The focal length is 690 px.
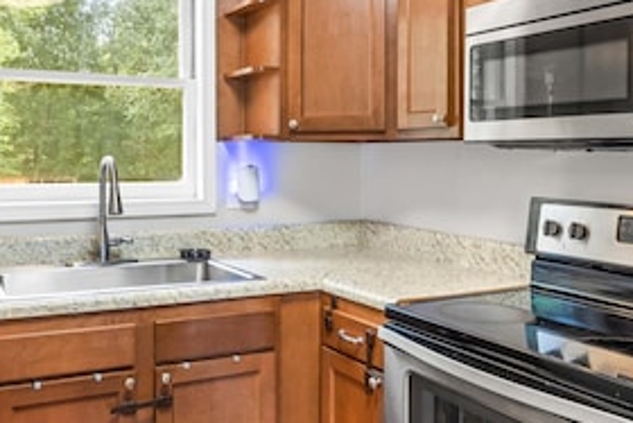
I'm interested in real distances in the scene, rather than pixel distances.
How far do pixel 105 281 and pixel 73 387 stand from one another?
632 millimetres

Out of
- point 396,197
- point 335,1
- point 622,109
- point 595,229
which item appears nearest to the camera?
point 622,109

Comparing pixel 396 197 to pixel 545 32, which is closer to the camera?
pixel 545 32

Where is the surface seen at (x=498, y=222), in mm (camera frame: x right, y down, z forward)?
(635, 31, 2593)

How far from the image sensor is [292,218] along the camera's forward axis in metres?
3.06

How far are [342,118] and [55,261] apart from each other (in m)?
1.19

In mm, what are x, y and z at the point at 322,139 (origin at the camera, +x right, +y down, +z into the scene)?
(12, -279, 2627)

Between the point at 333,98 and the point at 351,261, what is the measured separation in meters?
0.63

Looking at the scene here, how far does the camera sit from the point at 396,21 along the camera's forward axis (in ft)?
8.14

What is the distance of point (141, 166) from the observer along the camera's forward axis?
9.17ft

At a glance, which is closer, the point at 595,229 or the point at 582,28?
the point at 582,28

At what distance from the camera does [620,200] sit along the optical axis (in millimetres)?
2189

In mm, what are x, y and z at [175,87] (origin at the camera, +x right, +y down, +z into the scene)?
(-603, -528, 2843)

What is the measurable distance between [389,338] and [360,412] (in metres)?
0.37

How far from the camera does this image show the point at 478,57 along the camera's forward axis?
2.10 m

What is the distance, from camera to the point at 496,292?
218cm

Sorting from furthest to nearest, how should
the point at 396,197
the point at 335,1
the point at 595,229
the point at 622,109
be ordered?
the point at 396,197 > the point at 335,1 > the point at 595,229 > the point at 622,109

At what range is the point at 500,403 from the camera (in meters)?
1.65

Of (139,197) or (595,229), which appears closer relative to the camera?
(595,229)

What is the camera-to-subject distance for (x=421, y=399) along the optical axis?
1899mm

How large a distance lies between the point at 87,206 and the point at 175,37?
0.82m

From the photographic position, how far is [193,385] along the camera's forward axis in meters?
2.14

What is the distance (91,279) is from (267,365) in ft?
2.45
